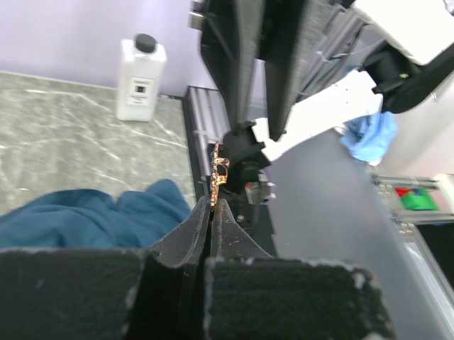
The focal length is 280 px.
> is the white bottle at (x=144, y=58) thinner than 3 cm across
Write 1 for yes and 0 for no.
0
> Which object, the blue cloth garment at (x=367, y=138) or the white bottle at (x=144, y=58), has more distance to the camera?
The blue cloth garment.
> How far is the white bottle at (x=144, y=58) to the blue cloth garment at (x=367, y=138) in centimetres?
62.9 cm.
